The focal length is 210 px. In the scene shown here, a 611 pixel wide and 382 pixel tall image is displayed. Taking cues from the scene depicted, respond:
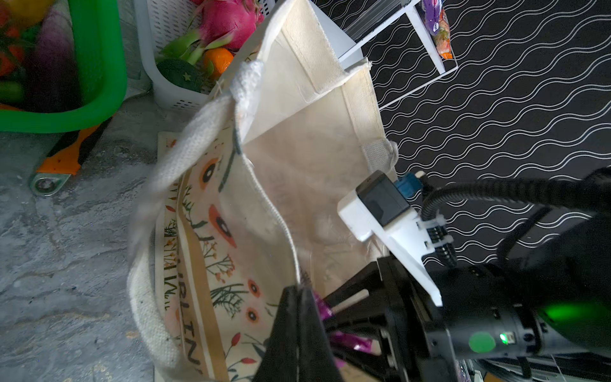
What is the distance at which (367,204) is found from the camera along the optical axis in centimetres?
15.0

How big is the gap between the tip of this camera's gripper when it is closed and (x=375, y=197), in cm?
8.5

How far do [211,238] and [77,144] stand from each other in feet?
0.817

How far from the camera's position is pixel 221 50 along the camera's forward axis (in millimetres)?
374

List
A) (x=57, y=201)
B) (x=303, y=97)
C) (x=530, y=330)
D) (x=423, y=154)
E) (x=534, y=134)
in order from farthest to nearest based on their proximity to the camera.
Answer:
(x=423, y=154)
(x=534, y=134)
(x=57, y=201)
(x=303, y=97)
(x=530, y=330)

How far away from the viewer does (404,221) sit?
0.147 m

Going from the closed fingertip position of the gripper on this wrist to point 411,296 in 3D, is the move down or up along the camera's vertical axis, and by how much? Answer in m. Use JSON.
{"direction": "down", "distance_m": 0.029}

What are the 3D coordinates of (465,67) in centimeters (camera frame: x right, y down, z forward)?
(45.4, -28.6, 58.4)

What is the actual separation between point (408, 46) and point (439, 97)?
185mm

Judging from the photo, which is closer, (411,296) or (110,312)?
(411,296)

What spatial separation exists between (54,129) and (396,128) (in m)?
0.768

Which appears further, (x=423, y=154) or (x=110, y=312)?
(x=423, y=154)

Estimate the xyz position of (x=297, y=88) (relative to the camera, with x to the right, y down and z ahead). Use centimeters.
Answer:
(-0.2, -8.1, 20.5)

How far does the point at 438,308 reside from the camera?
0.151m

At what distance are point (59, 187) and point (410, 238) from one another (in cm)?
35.4

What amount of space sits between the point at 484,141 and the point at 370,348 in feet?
2.072

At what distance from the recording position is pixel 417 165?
2.250ft

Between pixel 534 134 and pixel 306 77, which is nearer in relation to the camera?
pixel 306 77

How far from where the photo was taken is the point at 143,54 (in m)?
0.243

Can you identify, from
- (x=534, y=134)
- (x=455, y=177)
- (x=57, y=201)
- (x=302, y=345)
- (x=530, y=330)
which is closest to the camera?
(x=302, y=345)

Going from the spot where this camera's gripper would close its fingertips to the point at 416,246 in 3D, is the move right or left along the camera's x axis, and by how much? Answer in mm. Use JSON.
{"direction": "right", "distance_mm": 82}

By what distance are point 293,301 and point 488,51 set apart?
30.11 inches

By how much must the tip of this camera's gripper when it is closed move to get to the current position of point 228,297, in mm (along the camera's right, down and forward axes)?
(-43, 17, 37)

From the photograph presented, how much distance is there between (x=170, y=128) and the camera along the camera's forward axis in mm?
345

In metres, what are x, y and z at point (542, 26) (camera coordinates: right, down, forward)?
(0.555, -0.324, 0.486)

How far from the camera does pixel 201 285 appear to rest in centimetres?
14.6

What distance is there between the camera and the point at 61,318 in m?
0.219
